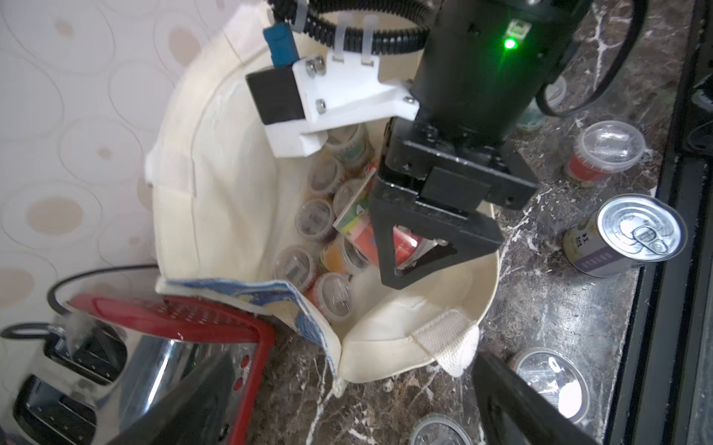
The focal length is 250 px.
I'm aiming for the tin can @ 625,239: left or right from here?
Right

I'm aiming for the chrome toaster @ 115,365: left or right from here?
Left

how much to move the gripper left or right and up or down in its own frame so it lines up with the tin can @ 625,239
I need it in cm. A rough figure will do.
30 cm to the right, 5 cm down

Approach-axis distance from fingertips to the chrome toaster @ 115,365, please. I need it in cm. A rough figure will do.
~11 cm

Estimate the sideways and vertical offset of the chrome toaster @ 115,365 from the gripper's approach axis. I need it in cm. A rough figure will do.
26 cm to the left, 16 cm down

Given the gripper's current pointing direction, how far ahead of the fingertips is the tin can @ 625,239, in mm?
~175 mm

